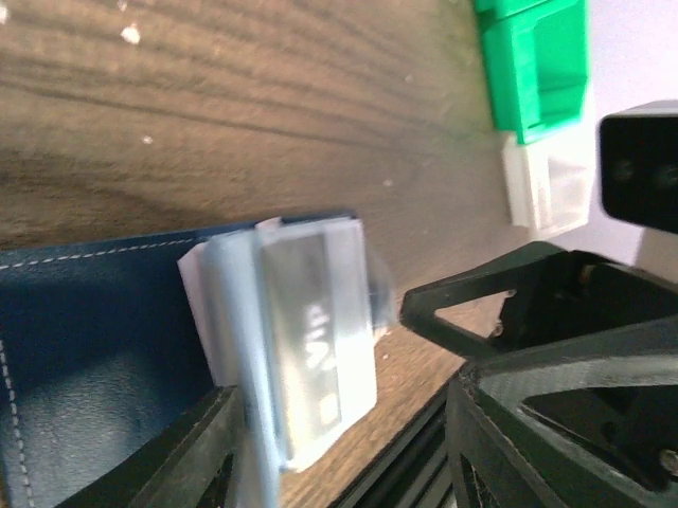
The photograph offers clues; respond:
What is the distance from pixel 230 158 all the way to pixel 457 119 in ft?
0.84

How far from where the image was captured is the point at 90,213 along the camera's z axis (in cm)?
11.2

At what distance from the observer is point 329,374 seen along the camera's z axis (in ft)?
0.58

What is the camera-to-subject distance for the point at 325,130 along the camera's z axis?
0.20 metres

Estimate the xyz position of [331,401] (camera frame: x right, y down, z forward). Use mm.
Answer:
(-5, 62, 178)

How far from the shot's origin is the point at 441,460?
0.32 meters

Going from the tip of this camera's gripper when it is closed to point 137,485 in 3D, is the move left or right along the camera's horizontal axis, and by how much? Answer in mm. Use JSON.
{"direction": "left", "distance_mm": 28}

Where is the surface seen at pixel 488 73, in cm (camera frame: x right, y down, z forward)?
(14.8, -18.8, 42.0)

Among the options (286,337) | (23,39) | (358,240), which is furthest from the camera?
(358,240)

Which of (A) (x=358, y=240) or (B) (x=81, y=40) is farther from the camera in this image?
(A) (x=358, y=240)

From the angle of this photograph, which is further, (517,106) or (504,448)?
(517,106)

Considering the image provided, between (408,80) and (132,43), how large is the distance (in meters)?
0.19

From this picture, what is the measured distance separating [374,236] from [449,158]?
0.14 metres

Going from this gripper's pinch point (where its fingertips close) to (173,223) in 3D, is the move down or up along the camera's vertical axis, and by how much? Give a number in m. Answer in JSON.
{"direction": "up", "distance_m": 0.046}

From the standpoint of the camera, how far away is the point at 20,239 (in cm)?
9.9

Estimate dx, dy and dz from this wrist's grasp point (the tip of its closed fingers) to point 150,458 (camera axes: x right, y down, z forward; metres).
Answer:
(-0.029, -0.005, -0.035)

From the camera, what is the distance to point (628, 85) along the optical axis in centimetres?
59.7

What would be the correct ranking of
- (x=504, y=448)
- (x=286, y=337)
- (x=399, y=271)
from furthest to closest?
(x=399, y=271)
(x=286, y=337)
(x=504, y=448)

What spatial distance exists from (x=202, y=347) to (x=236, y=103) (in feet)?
0.29

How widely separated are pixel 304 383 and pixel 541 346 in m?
0.09

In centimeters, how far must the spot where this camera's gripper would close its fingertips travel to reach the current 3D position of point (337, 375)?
8.7

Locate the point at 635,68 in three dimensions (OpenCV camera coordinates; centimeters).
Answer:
(42.0, -27.3, 59.1)

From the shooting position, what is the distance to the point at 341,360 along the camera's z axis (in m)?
0.18

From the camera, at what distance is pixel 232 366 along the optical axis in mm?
132

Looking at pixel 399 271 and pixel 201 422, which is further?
pixel 399 271

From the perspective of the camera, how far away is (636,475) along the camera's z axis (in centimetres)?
12.2

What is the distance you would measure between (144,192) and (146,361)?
2.01 inches
